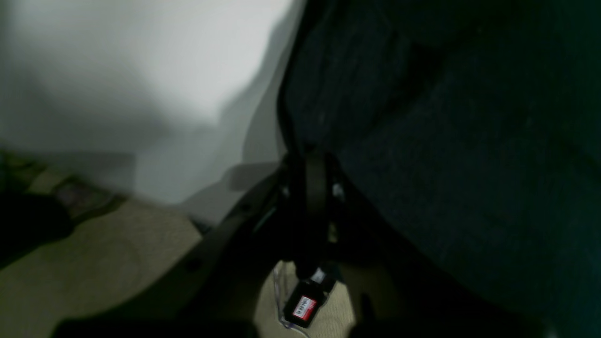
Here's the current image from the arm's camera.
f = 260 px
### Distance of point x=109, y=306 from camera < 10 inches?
no

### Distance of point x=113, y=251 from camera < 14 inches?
no

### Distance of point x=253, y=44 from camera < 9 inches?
yes

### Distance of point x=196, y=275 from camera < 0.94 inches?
no

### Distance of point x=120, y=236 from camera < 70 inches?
yes

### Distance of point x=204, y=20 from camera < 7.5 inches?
yes

